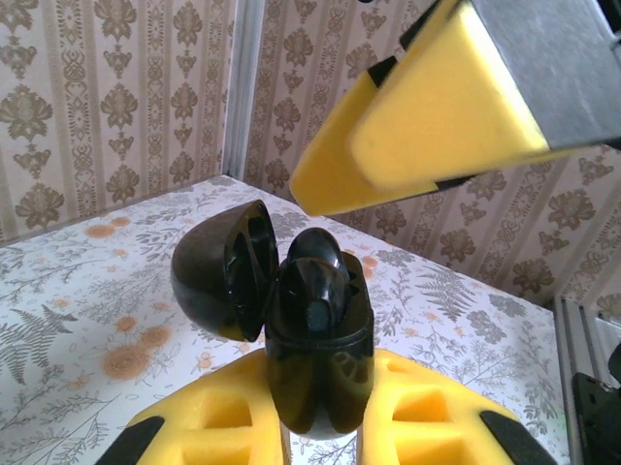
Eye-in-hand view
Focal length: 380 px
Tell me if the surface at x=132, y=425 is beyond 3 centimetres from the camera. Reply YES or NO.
YES
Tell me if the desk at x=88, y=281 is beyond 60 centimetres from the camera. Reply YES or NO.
NO
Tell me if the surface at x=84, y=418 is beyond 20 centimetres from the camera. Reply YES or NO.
YES
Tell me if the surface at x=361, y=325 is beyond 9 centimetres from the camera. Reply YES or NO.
NO
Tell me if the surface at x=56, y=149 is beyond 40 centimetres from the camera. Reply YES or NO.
YES
